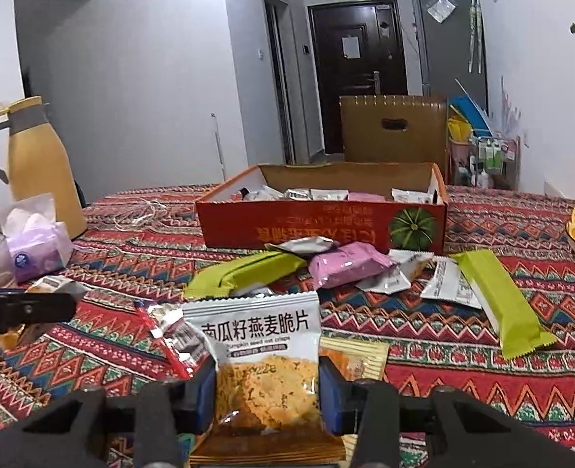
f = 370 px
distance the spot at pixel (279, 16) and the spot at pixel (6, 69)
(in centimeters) 290.1
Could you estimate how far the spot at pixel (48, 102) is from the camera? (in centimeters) 344.2
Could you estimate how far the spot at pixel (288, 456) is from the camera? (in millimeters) 106
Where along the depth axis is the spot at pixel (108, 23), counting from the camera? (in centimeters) 281.4
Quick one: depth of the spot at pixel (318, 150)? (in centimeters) 478.8
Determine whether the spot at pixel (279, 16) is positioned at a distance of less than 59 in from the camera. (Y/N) N
